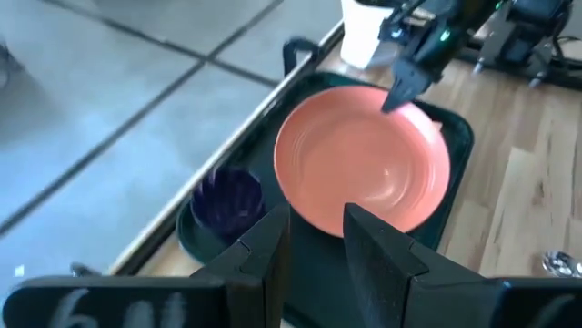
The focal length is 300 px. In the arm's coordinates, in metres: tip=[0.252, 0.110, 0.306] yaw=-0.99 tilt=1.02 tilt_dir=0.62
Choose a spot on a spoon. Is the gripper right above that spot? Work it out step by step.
Spoon: pixel (562, 265)
Going straight down, the gripper lands: below the picture
Offset right in the picture ≈ 0.313 m
Offset up in the picture ≈ 0.079 m
Picture right, in the arm's axes = (cos(yaw), sin(yaw)) = (cos(-0.99), sin(-0.99)) = (0.549, -0.836)
Picture up, in the arm's axes = (-sin(yaw), cos(yaw)) = (0.836, 0.549)
Move = offset right × picture right + offset up × picture up = 0.313 × (0.549, -0.836) + 0.079 × (0.836, 0.549) = (0.238, -0.218) m
New position = tip + move = (0.252, 0.110) + (0.238, -0.218) = (0.490, -0.108) m
Distance to move = √(0.238² + (-0.218)²) = 0.323 m
Lined up (within 0.02 m)? 0.323 ≥ 0.02, so no
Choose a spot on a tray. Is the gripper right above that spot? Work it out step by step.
Tray: pixel (320, 305)
Going straight down, the gripper lands: below the picture
Offset right in the picture ≈ 0.001 m
Offset up in the picture ≈ 0.042 m
Picture right, in the arm's axes = (cos(yaw), sin(yaw)) = (cos(-0.99), sin(-0.99)) = (0.549, -0.836)
Picture up, in the arm's axes = (-sin(yaw), cos(yaw)) = (0.836, 0.549)
Move = offset right × picture right + offset up × picture up = 0.001 × (0.549, -0.836) + 0.042 × (0.836, 0.549) = (0.036, 0.022) m
New position = tip + move = (0.252, 0.110) + (0.036, 0.022) = (0.288, 0.132) m
Distance to move = √(0.036² + 0.022²) = 0.042 m
Lined up (within 0.02 m)? 0.042 ≥ 0.02, so no
